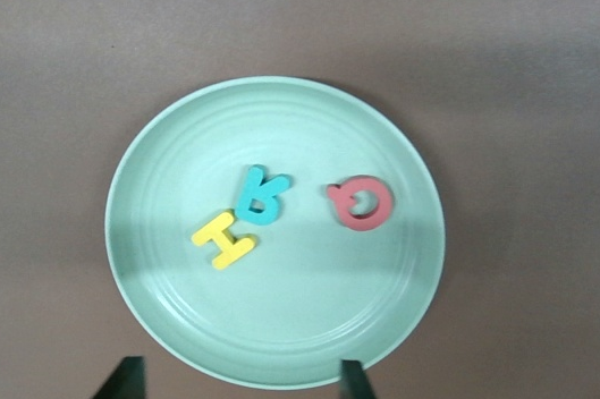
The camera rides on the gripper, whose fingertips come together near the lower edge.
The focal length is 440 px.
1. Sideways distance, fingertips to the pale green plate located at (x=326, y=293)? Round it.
From here, 5 cm to the right.
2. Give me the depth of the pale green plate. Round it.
Depth: 29 cm.
